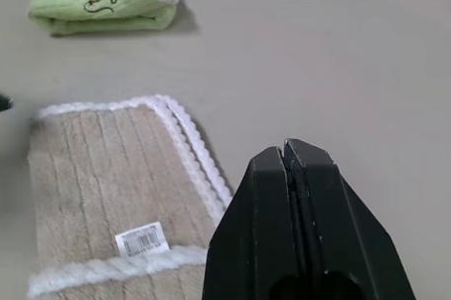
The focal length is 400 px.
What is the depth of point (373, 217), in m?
0.070
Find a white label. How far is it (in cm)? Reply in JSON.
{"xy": [141, 241], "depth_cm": 21.4}
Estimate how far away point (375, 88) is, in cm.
36.3
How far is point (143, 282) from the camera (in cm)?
19.4
